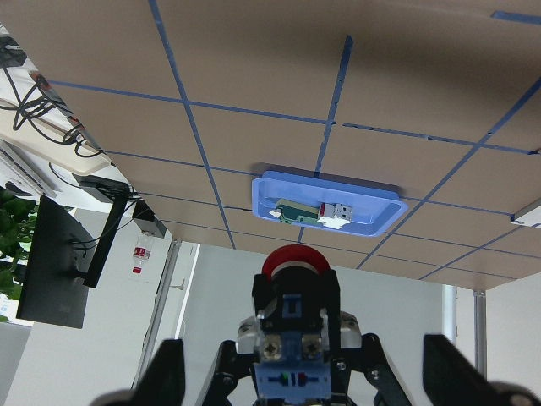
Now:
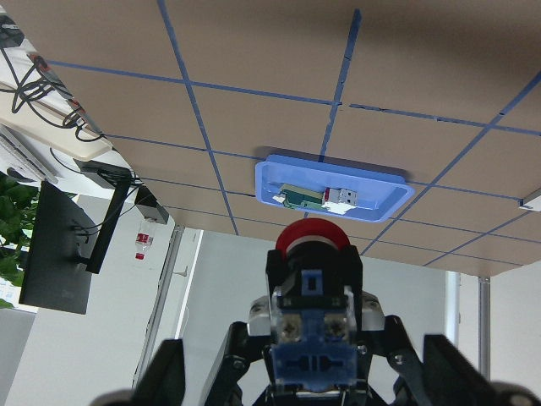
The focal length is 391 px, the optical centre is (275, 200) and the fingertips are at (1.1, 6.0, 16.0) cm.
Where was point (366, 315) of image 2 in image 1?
[344, 334]
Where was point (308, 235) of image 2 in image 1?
[291, 260]
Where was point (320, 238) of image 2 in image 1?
[303, 264]
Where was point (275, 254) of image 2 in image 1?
[261, 278]
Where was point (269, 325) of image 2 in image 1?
[253, 344]
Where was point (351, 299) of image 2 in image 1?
[325, 321]
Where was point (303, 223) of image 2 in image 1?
[288, 249]
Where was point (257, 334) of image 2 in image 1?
[244, 352]
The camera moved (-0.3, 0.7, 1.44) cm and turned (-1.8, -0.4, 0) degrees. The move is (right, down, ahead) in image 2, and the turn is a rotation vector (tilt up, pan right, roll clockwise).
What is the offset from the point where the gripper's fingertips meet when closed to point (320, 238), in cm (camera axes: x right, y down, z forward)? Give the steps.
In image 1: (303, 264)
Lens distortion: small, but the shift is too small to rely on once the turn is undone
Estimated depth ~ 18.5 cm
Right of the camera = (x - centre x) * depth / focal length = (320 - 275) * 18.5 / 391 = 2.1 cm
Down from the camera = (y - centre y) * depth / focal length = (238 - 200) * 18.5 / 391 = 1.8 cm
From the fingertips = (right, down, depth) - fingertips = (2.1, 1.8, 18.5) - (1.1, 6.0, 16.0) = (1.0, -4.2, 2.5) cm
Would closing now pinch that exact spot? no
